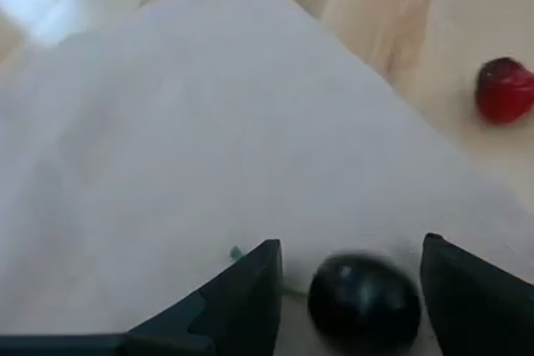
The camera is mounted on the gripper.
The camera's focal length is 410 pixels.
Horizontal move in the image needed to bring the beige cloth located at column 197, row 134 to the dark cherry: right.
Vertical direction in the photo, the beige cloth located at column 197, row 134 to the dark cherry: down.
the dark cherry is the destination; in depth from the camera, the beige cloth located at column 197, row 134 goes closer
